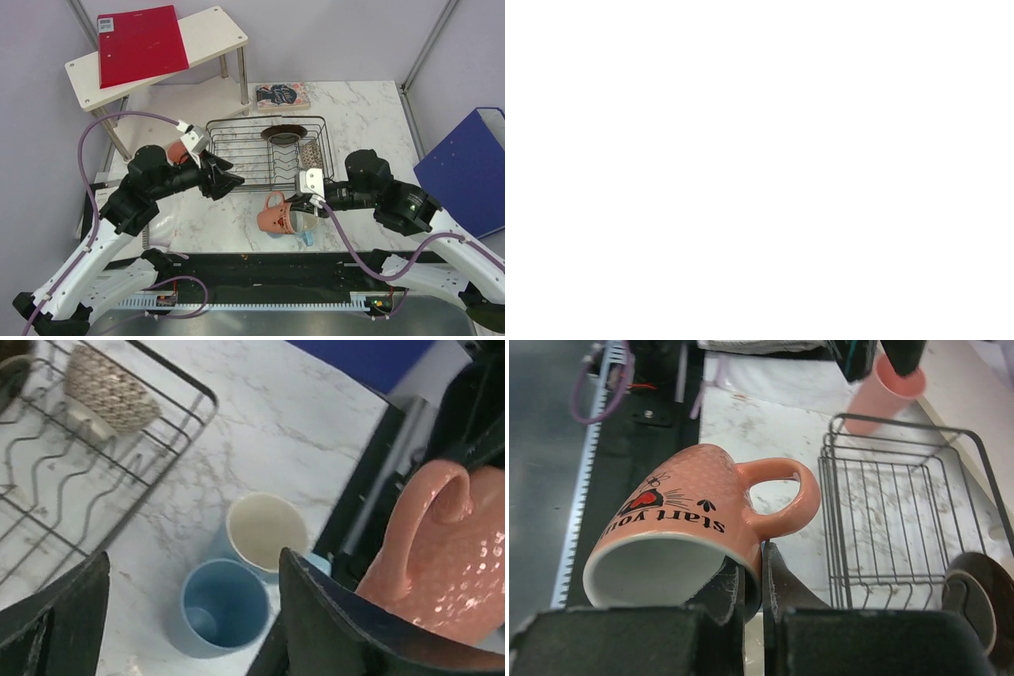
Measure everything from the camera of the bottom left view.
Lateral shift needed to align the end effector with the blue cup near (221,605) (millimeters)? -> 24 millimeters to the right or so.
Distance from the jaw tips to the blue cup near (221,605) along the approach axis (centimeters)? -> Estimated 12.6 centimeters.
